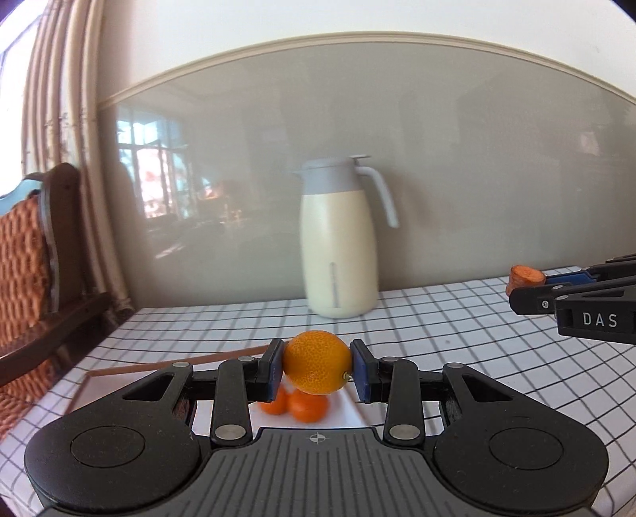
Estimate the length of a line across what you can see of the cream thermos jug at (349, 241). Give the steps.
Actual size ≈ 26.5 cm
Edge pixels: (344, 158), (354, 315)
Apparent size = √((354 - 344)² + (315 - 158)²) = 157 px
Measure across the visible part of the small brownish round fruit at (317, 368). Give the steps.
Actual size ≈ 3.1 cm
Edge pixels: (317, 330), (317, 394)
Apparent size = 394 - 330 = 64 px
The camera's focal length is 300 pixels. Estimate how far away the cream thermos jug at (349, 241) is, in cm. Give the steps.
Depth = focal length · actual size / apparent size = 300 · 26.5 / 157 = 50.6 cm
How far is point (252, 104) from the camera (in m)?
0.541
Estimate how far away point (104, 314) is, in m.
0.613
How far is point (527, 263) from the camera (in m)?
0.606
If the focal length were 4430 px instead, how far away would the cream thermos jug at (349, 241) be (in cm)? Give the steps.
Depth = focal length · actual size / apparent size = 4430 · 26.5 / 157 = 747.7 cm
